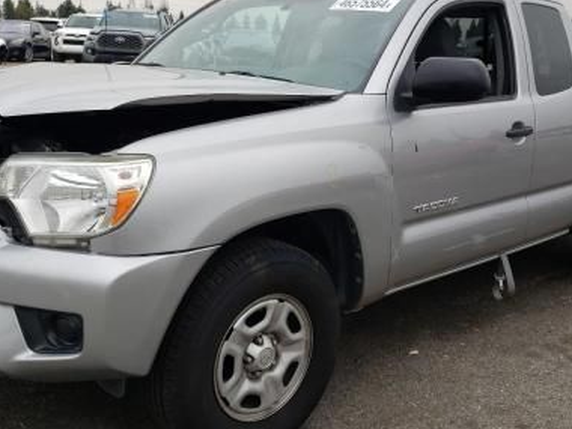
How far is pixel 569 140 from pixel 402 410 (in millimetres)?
1913

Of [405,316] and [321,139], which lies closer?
[321,139]

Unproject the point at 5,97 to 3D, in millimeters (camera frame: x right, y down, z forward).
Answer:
(-953, -400, 2863)

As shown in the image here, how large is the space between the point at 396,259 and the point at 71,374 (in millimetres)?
1444

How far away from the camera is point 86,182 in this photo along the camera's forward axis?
8.48 ft

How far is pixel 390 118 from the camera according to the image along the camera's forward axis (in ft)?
11.1

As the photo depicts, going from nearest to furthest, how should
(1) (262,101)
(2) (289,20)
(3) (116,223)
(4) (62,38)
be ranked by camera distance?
1. (3) (116,223)
2. (1) (262,101)
3. (2) (289,20)
4. (4) (62,38)

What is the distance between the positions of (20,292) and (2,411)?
101 cm

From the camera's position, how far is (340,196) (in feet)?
10.2

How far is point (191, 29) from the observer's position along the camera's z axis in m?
4.47

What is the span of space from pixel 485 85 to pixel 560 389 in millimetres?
1448

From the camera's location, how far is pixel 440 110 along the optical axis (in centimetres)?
364

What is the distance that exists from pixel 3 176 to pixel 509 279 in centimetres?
269

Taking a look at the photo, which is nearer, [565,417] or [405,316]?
[565,417]

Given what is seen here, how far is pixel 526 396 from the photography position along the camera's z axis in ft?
12.1

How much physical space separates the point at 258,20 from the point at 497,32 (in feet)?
4.13

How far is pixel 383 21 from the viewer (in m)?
3.69

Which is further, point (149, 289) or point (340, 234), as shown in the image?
point (340, 234)

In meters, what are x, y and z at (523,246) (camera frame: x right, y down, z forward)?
(1.26, 0.17, 4.44)

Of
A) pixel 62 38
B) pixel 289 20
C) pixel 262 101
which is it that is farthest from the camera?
pixel 62 38

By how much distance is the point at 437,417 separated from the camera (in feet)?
11.4

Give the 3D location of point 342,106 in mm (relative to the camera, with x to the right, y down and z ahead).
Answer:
(220, -423, 3251)

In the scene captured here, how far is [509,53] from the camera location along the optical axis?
14.1ft
